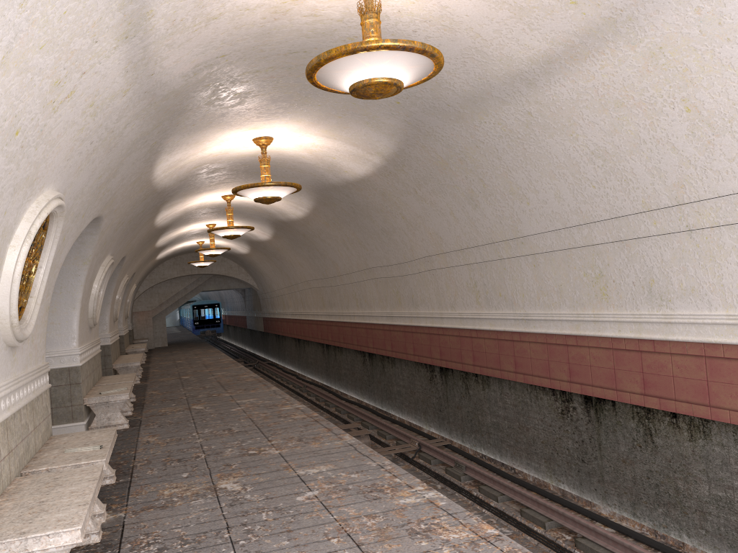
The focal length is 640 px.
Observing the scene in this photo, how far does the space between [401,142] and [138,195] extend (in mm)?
3818

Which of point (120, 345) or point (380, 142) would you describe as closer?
point (380, 142)

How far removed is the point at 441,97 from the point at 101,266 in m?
6.33

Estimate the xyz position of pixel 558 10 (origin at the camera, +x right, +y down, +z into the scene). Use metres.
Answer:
(1.44, -2.02, 4.85)

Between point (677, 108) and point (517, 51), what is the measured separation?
1404mm

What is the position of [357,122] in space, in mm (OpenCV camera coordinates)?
(-154, -1991, 8270)

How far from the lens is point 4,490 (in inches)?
173

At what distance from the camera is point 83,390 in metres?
9.18

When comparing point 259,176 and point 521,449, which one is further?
point 259,176

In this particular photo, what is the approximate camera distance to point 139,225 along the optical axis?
11.8 meters

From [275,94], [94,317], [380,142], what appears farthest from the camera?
[94,317]

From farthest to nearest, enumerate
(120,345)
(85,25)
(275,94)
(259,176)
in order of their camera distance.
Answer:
(120,345) > (259,176) > (275,94) > (85,25)

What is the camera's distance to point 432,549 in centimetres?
403

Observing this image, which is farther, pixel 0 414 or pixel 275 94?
pixel 275 94

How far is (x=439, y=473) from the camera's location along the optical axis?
9.24 meters

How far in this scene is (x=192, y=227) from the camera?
717 inches

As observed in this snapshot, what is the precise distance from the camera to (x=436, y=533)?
169 inches

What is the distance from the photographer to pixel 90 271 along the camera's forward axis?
916cm

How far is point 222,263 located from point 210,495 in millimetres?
22958

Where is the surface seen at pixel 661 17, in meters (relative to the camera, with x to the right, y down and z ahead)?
(2.03, -1.80, 4.43)

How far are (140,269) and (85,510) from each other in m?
17.5

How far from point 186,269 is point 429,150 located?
69.1ft

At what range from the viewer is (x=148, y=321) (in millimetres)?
28331
